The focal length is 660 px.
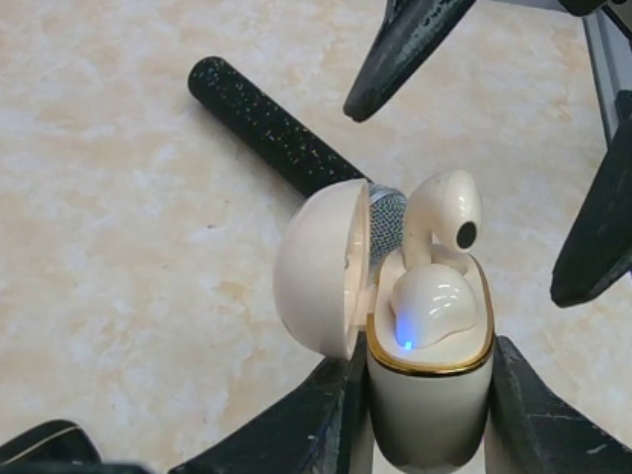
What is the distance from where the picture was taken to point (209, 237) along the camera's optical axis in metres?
0.471

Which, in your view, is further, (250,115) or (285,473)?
(250,115)

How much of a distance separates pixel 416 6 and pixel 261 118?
0.381 meters

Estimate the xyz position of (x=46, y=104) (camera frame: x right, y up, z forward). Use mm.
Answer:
(-207, 103, 561)

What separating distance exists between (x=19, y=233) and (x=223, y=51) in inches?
9.78

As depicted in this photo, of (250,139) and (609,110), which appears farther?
(609,110)

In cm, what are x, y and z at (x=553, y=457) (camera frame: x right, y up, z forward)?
(2.9, -2.7, 7.5)

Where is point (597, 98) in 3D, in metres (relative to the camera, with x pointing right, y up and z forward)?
(0.266, 0.132, 0.594)

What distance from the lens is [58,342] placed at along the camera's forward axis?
1.356 feet

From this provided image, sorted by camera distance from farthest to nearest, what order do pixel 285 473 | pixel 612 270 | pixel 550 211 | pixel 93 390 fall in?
pixel 550 211, pixel 93 390, pixel 612 270, pixel 285 473

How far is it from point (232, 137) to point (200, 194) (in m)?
0.066

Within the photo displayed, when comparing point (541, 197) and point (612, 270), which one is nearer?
point (612, 270)

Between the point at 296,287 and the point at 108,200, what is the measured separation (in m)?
0.411

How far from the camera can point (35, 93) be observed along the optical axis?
570 millimetres

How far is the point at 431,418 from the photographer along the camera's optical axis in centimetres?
10.6

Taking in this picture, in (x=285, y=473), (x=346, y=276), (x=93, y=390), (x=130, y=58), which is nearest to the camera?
(x=285, y=473)

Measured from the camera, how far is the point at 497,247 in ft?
1.533

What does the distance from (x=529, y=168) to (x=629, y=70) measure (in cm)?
20.0

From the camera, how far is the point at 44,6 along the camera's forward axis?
0.656 m

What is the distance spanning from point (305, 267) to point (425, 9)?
0.056 m

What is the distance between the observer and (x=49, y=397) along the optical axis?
390mm

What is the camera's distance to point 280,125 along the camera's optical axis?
1.623 feet

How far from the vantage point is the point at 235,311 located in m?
0.428
